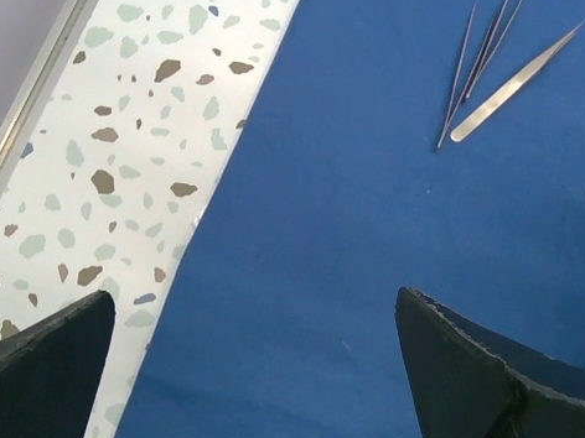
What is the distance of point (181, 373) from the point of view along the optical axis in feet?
1.071

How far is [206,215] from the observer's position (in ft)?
1.147

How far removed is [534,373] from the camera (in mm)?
83

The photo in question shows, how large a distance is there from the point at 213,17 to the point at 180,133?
101mm

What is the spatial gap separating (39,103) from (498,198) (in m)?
0.362

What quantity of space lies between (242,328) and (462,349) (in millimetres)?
248

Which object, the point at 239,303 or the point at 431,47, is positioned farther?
the point at 431,47

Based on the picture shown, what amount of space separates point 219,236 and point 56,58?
0.685 ft

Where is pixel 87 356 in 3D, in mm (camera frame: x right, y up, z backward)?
(-54, -36, -125)

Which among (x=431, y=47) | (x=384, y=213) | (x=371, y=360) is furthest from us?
(x=431, y=47)

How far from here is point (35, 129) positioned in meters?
0.373

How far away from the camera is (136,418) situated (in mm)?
322

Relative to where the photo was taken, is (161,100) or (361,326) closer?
(361,326)

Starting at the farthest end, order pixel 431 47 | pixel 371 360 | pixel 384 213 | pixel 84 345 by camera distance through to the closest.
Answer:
pixel 431 47, pixel 384 213, pixel 371 360, pixel 84 345

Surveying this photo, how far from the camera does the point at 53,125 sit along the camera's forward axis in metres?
0.372

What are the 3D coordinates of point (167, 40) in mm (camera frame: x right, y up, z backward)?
(-100, 144, -385)

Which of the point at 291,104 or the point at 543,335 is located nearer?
the point at 543,335

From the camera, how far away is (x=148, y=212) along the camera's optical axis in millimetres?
356

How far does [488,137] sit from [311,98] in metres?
0.134

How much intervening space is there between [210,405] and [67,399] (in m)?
0.225

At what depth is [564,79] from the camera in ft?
1.202

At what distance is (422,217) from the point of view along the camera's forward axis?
346mm

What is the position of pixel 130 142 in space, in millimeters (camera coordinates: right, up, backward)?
(-124, 59, -367)
